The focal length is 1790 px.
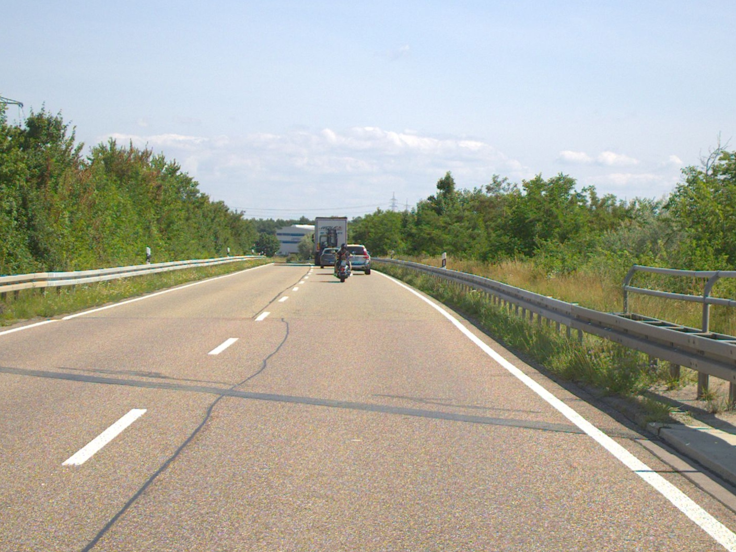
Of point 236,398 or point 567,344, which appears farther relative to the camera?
point 567,344

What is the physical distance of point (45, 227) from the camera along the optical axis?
55.8 meters

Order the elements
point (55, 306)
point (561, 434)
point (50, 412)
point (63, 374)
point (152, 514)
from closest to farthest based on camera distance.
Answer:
point (152, 514) → point (561, 434) → point (50, 412) → point (63, 374) → point (55, 306)

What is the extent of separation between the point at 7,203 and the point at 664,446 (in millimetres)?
41612

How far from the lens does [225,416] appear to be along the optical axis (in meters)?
15.9

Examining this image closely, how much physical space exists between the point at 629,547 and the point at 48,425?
7.09 meters

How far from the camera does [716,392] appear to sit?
54.6 feet

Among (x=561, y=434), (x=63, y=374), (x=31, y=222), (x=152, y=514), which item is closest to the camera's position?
(x=152, y=514)

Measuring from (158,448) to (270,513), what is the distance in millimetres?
3361

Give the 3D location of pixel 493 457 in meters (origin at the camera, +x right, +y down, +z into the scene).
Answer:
(0.91, 1.30, 12.97)

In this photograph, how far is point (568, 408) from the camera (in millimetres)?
17026

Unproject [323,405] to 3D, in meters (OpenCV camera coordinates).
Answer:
(-0.42, 1.23, 17.13)

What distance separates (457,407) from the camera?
17.1 meters

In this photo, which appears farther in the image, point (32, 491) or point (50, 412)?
point (50, 412)

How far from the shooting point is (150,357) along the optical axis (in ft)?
78.0

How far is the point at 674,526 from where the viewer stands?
9.87 metres

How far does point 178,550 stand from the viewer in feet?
29.2

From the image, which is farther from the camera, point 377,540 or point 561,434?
point 561,434

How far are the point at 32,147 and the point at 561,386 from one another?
36.3 meters

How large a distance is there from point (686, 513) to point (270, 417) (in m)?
6.15

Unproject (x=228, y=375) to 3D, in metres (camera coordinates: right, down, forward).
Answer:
(-1.62, 1.15, 20.87)

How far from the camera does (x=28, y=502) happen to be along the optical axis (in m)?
10.5

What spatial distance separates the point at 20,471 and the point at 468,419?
16.8 ft
